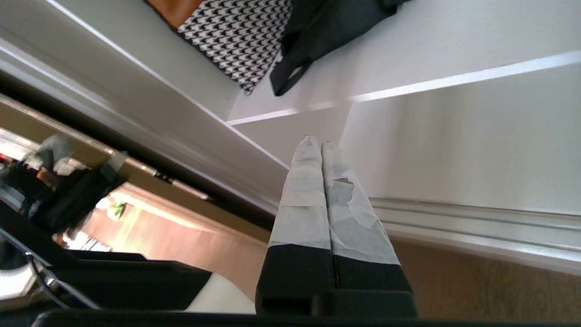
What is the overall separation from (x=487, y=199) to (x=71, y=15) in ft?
3.21

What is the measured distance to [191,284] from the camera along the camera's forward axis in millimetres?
298

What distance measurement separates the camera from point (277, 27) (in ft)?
2.40

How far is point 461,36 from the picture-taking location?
0.39 meters

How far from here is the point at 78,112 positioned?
0.69 m

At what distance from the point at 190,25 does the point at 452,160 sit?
0.73m

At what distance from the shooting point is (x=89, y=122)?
0.73 meters

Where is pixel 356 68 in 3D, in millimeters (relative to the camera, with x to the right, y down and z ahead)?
(116, -171, 515)

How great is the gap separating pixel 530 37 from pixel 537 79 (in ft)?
1.74

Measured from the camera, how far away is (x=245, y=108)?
2.437ft

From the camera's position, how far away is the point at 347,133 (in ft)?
3.57

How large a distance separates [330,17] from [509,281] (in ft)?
2.24

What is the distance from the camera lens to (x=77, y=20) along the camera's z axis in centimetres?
57.0

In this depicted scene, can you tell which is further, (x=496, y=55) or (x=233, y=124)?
(x=233, y=124)

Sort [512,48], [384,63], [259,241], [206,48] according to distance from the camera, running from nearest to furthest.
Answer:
[512,48], [384,63], [206,48], [259,241]

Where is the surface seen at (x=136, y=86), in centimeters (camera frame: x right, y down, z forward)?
(-34.7, -17.6, 65.6)

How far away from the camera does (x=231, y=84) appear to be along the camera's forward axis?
2.596ft

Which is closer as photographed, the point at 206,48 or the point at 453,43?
the point at 453,43

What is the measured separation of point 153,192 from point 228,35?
446mm

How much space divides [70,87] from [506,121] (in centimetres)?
100.6

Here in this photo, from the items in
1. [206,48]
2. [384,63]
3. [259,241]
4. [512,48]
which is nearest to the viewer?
[512,48]

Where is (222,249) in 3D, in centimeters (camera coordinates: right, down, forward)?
(-32.2, 39.6, 138.0)

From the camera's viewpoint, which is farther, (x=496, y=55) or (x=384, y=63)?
(x=384, y=63)
